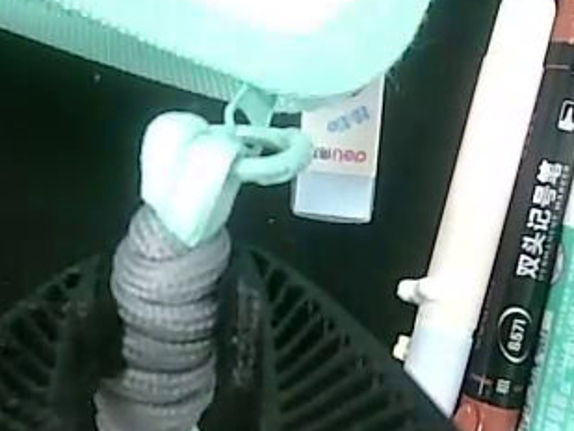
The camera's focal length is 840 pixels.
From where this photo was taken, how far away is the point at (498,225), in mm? 175mm
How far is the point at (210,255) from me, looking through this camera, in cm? 12.6cm
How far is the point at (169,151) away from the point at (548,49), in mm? 91mm
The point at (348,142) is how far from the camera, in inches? 6.6in
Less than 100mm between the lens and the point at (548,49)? nope
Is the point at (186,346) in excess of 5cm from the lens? yep
